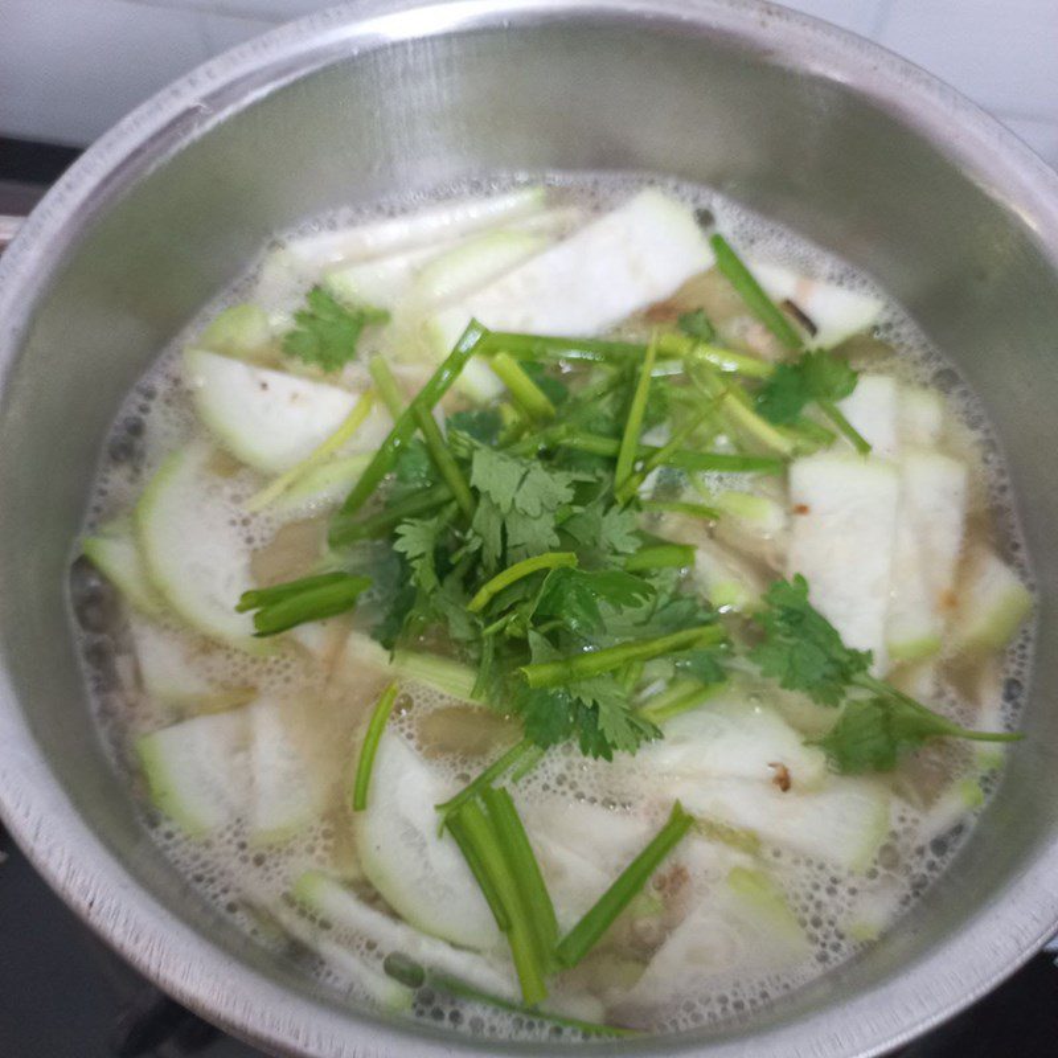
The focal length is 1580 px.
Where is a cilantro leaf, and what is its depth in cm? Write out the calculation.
Pixel: (881, 734)
Endpoints: (823, 749), (948, 720)
Span in pixels = sqrt((948 - 823)^2 + (749 - 720)^2) = 128 px
True span ≈ 2.3 cm
Depth = focal length * true span / span in pixels = 1580 * 2.3 / 128 = 28.4 cm
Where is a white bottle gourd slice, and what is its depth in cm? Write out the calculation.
Pixel: (378, 245)
Endpoints: (254, 287), (545, 192)
Span in pixels = sqrt((545 - 254)^2 + (287 - 192)^2) = 306 px
True span ≈ 6.6 cm
Depth = focal length * true span / span in pixels = 1580 * 6.6 / 306 = 34.1 cm
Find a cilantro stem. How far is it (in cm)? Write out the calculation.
Pixel: (478, 995)
Endpoints: (382, 963), (639, 1034)
Span in pixels = sqrt((639 - 382)^2 + (1034 - 963)^2) = 267 px
True span ≈ 4.5 cm
Depth = focal length * true span / span in pixels = 1580 * 4.5 / 267 = 26.6 cm
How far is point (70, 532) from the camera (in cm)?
30.5
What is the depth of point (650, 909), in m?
0.28
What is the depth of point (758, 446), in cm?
32.0
